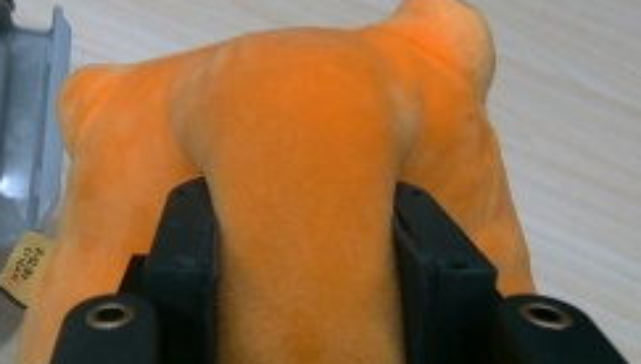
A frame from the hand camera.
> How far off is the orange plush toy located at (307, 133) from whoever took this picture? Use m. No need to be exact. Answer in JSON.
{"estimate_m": 0.09}
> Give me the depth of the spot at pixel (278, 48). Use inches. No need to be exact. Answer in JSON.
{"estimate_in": 4}
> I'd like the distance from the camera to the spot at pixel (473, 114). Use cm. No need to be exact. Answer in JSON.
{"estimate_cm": 13}
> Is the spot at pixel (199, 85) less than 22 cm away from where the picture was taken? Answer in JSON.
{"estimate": true}
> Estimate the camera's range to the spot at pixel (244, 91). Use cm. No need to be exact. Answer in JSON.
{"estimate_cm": 9}
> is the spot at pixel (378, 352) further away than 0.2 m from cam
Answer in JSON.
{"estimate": false}
